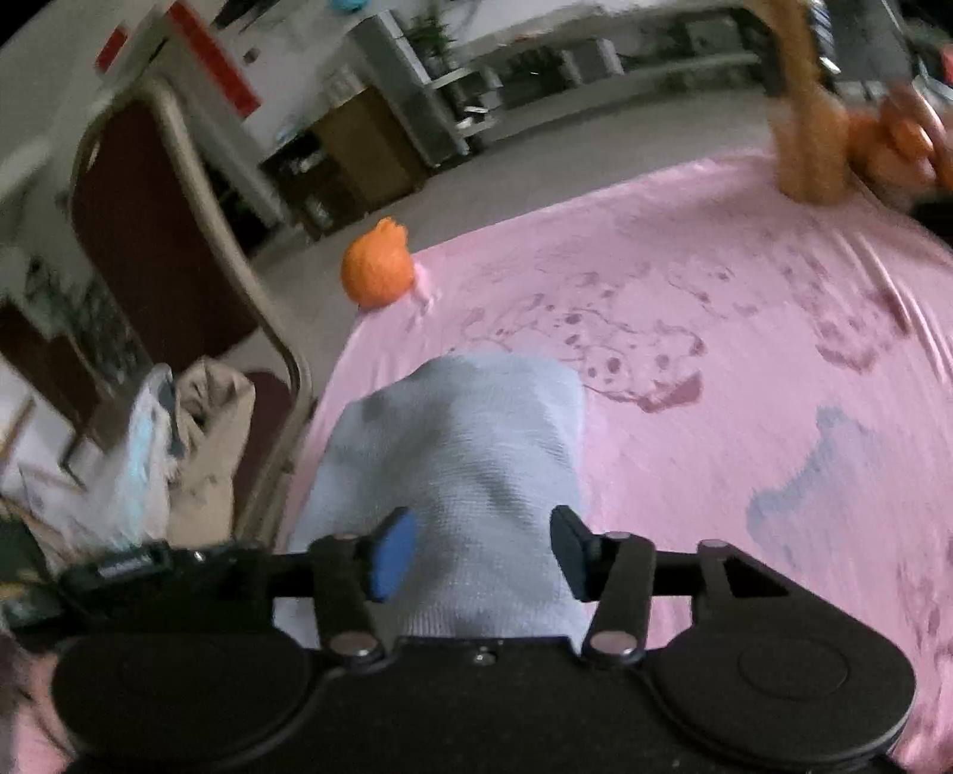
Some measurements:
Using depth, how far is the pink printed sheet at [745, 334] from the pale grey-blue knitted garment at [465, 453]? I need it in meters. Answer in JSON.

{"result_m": 0.229}

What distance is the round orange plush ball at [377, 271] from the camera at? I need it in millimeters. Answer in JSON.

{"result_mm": 512}

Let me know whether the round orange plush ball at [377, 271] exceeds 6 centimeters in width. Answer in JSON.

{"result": true}

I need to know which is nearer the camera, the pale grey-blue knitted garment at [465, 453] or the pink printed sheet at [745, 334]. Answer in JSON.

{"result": "pale grey-blue knitted garment"}

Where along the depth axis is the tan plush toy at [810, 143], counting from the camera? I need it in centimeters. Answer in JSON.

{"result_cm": 28.3}

